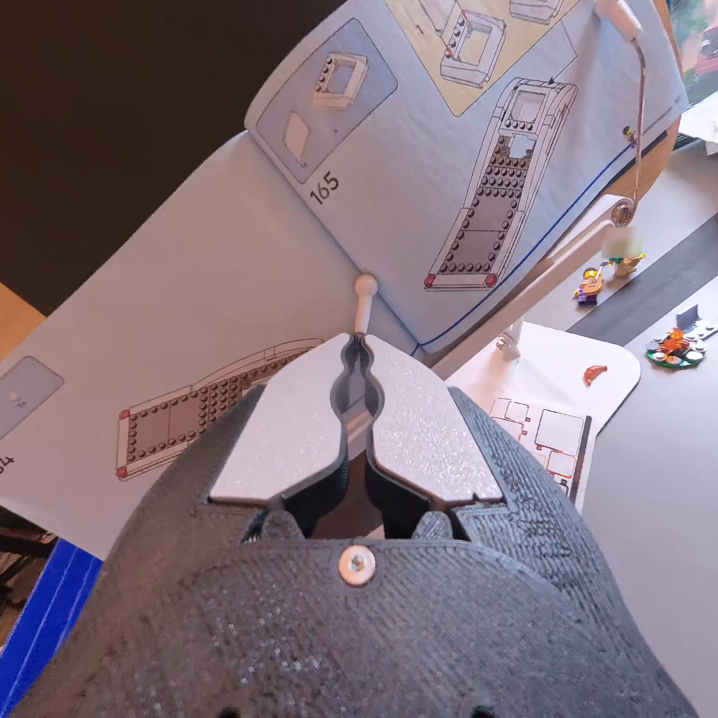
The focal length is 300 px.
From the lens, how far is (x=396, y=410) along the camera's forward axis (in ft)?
0.28

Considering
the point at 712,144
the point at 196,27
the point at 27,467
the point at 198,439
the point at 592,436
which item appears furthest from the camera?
the point at 712,144

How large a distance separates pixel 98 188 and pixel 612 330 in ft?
1.22

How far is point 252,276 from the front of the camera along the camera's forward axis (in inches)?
5.29

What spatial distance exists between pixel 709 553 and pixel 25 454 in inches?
14.01

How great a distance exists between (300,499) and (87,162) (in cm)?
15.1

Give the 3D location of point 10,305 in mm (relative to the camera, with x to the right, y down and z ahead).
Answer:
(-150, -23, 129)

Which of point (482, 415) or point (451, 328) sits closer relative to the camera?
point (482, 415)

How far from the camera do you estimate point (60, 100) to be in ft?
0.36

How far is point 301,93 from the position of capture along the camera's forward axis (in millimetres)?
113

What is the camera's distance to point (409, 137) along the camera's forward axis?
125 mm

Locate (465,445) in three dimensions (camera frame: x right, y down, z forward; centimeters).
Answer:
(2.7, 2.2, 7.6)

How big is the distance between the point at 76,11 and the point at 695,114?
51.6 centimetres

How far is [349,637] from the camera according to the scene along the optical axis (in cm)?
4.2

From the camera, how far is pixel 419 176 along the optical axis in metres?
0.13

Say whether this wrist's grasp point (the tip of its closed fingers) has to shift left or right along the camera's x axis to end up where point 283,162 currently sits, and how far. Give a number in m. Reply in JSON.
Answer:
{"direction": "left", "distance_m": 0.030}

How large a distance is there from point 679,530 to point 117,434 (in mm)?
316

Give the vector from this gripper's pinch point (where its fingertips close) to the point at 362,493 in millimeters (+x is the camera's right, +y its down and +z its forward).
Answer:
(4, 153, 178)

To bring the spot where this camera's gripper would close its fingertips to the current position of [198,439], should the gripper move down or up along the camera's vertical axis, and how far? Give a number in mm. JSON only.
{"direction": "down", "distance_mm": 30}

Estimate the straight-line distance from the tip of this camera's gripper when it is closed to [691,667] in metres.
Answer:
0.24

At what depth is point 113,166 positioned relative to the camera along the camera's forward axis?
0.391 feet

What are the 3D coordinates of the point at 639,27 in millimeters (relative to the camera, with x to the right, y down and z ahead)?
(127, -150, 136)

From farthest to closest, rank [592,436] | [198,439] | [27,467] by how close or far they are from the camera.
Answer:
[592,436], [27,467], [198,439]

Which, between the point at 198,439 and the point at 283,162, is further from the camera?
the point at 283,162

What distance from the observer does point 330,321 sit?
144 millimetres
